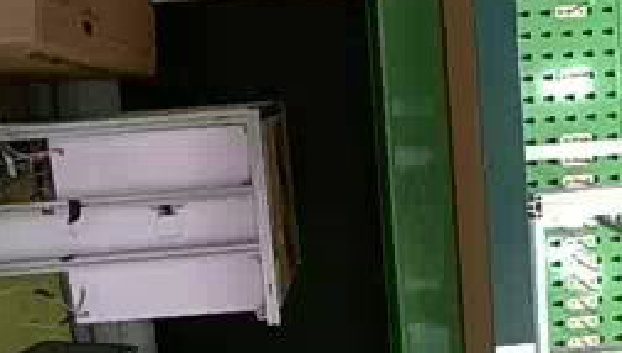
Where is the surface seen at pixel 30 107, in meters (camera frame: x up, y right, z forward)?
(0.147, -0.575, 1.201)

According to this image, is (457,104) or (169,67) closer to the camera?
(457,104)

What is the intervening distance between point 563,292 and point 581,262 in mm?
84

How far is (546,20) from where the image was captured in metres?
1.156

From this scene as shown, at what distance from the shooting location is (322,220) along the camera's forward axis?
1.299 metres

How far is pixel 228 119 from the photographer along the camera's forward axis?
0.880 m

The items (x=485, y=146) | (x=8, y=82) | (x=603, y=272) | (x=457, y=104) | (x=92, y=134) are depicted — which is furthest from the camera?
(x=603, y=272)

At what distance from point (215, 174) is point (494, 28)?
62.8 centimetres

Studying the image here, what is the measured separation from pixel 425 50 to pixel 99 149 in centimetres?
62.1

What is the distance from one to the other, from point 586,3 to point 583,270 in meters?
0.638

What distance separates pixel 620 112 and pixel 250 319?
1.022 meters

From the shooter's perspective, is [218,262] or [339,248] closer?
[218,262]

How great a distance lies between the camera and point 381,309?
1.316 metres

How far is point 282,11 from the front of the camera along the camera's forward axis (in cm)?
125.6

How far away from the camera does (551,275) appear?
1227 millimetres

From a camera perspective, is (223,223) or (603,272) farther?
(603,272)

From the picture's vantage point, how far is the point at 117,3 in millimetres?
990

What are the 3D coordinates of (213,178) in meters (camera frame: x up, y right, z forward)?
(-0.003, -0.153, 0.902)

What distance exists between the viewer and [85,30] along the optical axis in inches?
34.67

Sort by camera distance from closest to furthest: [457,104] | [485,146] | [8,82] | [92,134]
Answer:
1. [485,146]
2. [457,104]
3. [92,134]
4. [8,82]

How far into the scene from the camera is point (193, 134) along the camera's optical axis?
0.893 metres

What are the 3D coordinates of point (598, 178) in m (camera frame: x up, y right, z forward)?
(-0.008, 0.689, 1.190)

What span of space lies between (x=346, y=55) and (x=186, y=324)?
75.2 centimetres
